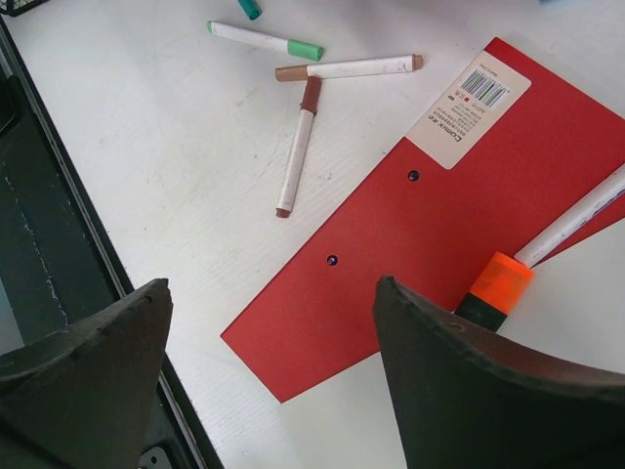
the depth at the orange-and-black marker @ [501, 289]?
27.9 cm.
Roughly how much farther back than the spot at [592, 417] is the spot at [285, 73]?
31.6 cm.
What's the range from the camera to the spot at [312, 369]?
32.2 cm.
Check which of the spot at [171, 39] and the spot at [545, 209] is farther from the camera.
The spot at [171, 39].
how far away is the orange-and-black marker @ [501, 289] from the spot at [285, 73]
24.3 cm.
